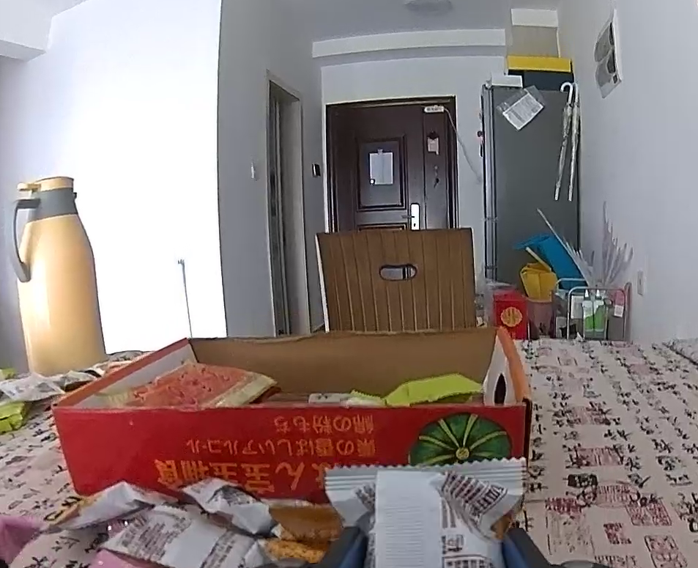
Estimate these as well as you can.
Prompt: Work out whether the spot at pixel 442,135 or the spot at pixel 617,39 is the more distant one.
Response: the spot at pixel 442,135

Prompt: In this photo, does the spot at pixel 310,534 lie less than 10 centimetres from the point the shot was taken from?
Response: no

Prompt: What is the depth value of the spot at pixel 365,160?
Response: 495 centimetres

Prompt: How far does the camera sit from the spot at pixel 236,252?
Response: 323 centimetres

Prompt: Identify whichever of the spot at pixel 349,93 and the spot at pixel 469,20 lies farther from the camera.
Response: the spot at pixel 349,93

